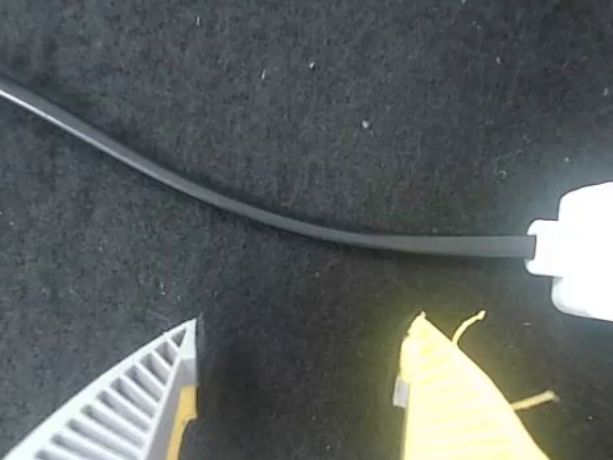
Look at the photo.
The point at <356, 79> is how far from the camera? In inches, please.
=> Estimated at 5.4 in.
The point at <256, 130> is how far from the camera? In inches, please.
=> Estimated at 5.3 in.
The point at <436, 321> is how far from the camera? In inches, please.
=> Estimated at 5.3 in.
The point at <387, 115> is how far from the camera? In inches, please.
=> Estimated at 5.4 in.
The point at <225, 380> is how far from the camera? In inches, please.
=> Estimated at 5.1 in.
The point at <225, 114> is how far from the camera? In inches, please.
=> Estimated at 5.3 in.
